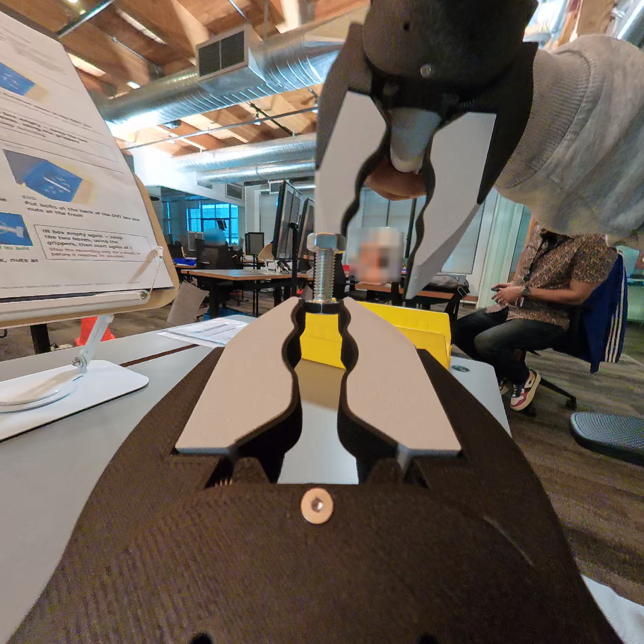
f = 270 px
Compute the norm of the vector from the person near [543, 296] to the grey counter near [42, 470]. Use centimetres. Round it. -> 206 centimetres
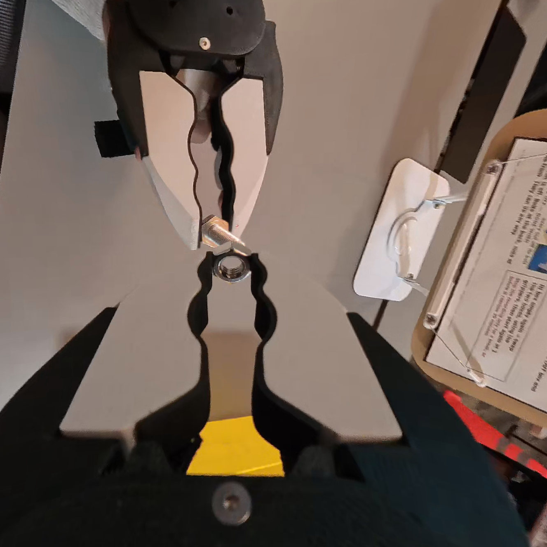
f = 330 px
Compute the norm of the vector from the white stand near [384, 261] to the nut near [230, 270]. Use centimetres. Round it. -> 49 centimetres
